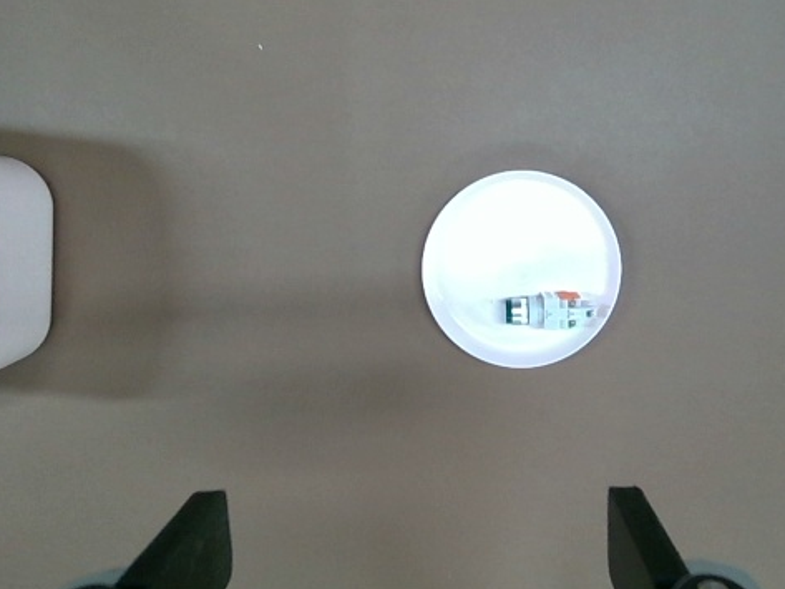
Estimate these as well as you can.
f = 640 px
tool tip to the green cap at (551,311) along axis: 16.5 in.
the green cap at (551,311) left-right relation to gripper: Right.
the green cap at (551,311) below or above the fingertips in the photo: Above.
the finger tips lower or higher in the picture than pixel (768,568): Higher.
